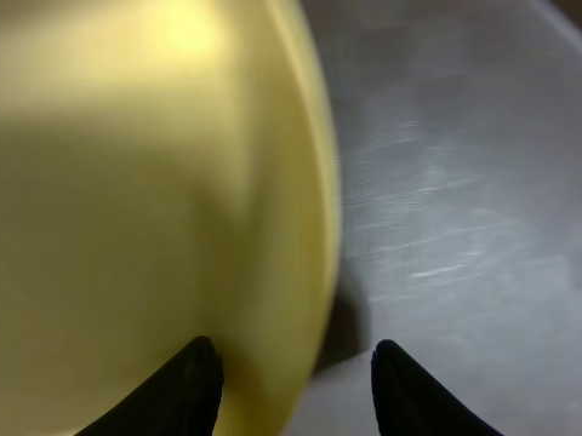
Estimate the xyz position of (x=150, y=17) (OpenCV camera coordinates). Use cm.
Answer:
(-2.8, -4.0, 7.9)

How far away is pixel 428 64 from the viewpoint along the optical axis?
0.088 meters

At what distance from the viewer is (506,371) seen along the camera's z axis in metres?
0.113

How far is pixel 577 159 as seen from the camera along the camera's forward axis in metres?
0.098

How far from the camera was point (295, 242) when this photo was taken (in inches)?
3.74

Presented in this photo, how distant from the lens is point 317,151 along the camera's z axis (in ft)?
0.295

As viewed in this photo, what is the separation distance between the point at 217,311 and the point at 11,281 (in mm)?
47

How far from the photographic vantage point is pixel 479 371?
0.112 metres

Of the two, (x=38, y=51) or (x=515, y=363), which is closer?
(x=38, y=51)

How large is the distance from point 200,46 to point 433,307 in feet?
0.280

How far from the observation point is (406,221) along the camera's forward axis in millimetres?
97

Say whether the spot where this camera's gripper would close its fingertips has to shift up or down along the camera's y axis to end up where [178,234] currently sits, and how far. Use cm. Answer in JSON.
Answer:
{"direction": "up", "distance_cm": 3.0}

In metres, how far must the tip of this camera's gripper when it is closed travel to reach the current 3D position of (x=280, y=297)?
0.015

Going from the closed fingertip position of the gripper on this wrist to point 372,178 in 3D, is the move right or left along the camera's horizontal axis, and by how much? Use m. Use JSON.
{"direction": "right", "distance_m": 0.019}

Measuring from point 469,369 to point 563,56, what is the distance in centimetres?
8.5

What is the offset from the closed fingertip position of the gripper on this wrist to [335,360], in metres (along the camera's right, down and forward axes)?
(0.012, 0.004, 0.010)

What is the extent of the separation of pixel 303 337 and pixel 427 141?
0.058m

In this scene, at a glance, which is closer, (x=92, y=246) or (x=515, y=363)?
(x=92, y=246)

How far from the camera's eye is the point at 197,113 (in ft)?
0.280

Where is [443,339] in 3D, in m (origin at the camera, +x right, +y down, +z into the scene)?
(0.042, 0.034, 0.108)

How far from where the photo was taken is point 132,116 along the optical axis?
0.084m

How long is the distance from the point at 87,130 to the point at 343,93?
56 mm

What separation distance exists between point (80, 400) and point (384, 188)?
0.093 m

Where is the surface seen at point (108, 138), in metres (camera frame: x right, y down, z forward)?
(-0.039, -0.017, 0.085)
